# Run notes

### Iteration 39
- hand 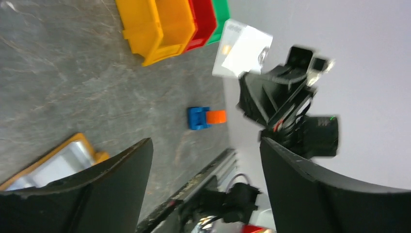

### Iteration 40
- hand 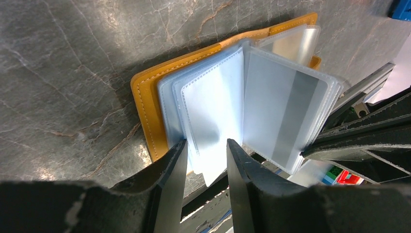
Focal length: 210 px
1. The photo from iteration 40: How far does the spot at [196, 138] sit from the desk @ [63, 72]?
85 mm
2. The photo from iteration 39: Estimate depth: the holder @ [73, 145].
264 mm
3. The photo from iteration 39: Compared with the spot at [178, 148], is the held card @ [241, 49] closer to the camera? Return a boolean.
True
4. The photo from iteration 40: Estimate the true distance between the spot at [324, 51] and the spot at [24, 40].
261 mm
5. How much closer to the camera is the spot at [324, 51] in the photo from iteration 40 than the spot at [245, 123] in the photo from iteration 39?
537 mm
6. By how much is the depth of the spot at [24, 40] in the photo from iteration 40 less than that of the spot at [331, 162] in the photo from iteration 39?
606 mm
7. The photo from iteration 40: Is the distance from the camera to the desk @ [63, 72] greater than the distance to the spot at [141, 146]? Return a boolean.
False
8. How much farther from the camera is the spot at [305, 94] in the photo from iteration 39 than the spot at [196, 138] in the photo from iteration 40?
162 mm
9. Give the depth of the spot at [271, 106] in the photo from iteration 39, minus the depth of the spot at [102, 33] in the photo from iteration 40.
197 mm
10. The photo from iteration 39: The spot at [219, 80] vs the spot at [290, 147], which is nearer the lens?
The spot at [290, 147]
